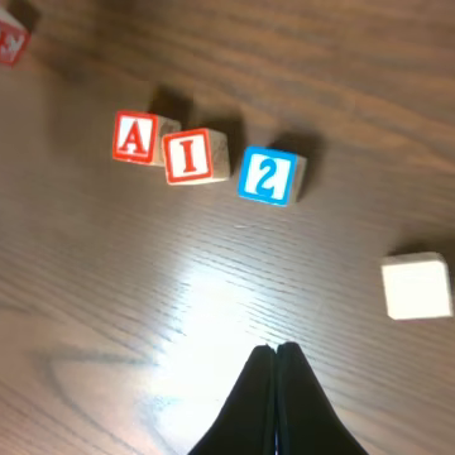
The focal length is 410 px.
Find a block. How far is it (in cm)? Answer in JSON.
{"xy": [413, 272], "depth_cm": 21.4}
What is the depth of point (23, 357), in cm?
32.9
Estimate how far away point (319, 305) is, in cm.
26.0
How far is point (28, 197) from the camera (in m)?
0.315
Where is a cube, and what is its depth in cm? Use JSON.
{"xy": [196, 149], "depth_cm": 24.0}
